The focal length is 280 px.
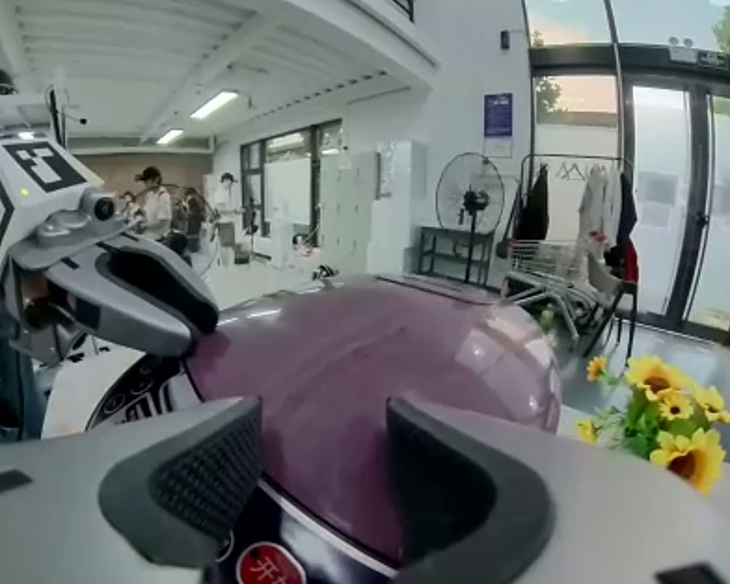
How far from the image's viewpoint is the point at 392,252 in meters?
3.137

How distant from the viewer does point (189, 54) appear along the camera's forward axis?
198.0 cm

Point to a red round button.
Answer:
(270,577)

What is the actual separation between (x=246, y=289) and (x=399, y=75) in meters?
3.377

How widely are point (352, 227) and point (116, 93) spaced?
377.3cm

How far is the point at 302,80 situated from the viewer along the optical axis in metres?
3.098

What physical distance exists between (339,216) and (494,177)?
188.0cm

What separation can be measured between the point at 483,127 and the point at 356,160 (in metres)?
1.473

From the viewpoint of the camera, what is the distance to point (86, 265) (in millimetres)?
124

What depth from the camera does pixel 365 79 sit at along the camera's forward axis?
3.131 metres

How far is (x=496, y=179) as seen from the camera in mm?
2669

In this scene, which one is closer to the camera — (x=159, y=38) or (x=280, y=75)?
(x=159, y=38)

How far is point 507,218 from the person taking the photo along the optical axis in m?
2.753

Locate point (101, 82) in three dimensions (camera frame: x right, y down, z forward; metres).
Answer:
(-3.086, -2.483, 1.941)

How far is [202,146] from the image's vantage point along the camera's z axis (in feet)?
16.280

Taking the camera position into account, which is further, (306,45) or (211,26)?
(306,45)

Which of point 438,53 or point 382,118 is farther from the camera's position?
point 382,118

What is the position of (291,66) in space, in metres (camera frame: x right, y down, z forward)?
(-0.798, -2.658, 2.634)
